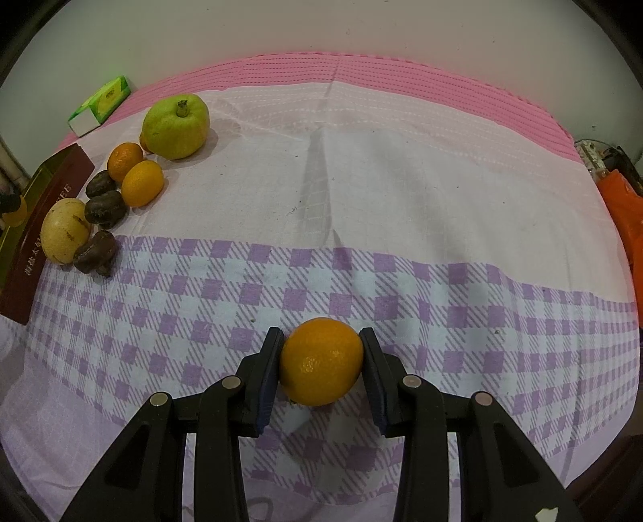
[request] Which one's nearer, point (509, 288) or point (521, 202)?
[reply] point (509, 288)
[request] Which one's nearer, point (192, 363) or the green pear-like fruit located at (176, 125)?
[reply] point (192, 363)
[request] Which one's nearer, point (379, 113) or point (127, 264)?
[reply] point (127, 264)
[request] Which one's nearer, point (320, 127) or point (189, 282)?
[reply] point (189, 282)
